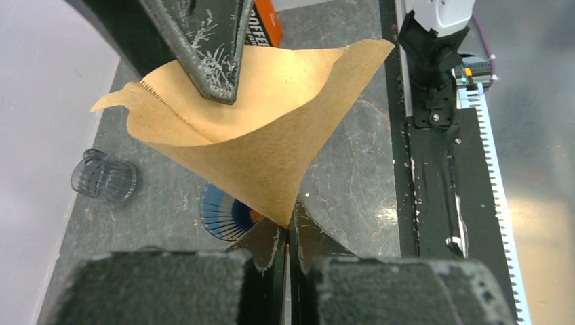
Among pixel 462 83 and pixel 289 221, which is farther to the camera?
pixel 462 83

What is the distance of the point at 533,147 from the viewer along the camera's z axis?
0.45 meters

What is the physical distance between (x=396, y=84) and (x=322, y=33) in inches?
8.38

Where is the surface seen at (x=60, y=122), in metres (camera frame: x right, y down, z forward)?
(-0.528, -0.094, 0.661)

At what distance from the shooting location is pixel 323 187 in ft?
1.72

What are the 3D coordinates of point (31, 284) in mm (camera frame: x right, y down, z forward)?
(-529, 247, 590)

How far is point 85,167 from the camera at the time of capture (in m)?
0.59

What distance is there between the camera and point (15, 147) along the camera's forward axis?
57.8 cm

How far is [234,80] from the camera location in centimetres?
12.0

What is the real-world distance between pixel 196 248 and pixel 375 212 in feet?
1.09

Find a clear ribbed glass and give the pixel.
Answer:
(105, 179)

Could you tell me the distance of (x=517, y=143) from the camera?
0.46 m

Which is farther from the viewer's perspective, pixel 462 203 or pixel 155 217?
pixel 155 217

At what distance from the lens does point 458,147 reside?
478mm

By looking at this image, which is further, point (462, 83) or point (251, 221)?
point (462, 83)

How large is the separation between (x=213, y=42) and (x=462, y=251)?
1.487 ft

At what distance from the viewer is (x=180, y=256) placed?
34 mm

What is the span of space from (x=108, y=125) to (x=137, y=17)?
69.9cm

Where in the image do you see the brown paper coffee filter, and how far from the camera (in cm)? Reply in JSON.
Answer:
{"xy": [271, 142], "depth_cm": 9.0}
